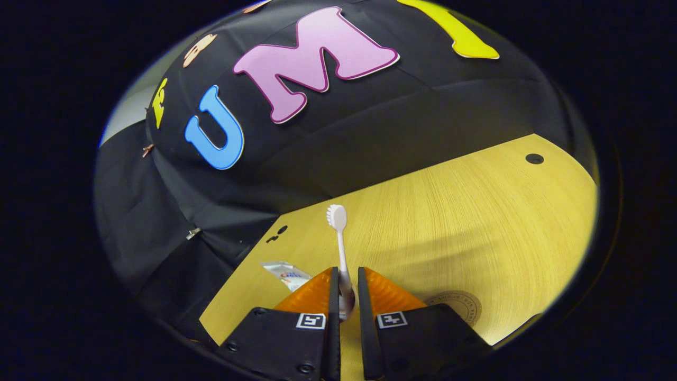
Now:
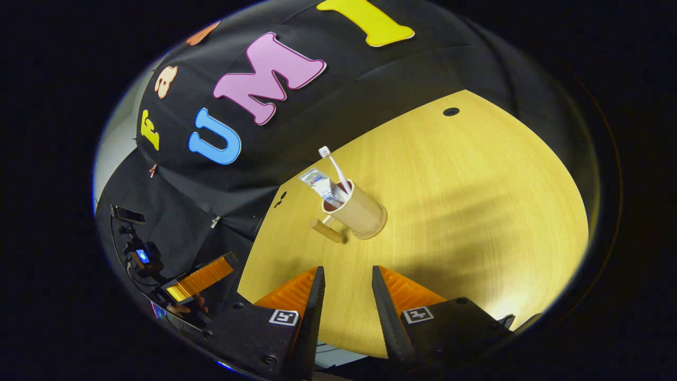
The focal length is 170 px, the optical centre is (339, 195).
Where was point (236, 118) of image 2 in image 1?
[248, 106]
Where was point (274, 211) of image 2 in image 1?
[265, 247]
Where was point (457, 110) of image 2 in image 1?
[541, 158]
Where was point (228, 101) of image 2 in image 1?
[246, 80]
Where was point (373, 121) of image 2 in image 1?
[436, 154]
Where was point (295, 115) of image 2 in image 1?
[334, 119]
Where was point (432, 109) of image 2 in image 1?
[508, 152]
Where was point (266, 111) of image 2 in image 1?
[291, 103]
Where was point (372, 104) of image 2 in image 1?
[443, 129]
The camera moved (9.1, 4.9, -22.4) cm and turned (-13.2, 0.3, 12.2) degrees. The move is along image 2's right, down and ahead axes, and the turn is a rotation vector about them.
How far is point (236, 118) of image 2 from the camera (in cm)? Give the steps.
In image 1: (248, 106)
Lens distortion: too large to triangulate
Estimated depth ≈ 52.9 cm
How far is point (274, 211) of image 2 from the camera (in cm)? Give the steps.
In image 1: (265, 247)
Lens distortion: too large to triangulate
Estimated depth ≈ 79.6 cm
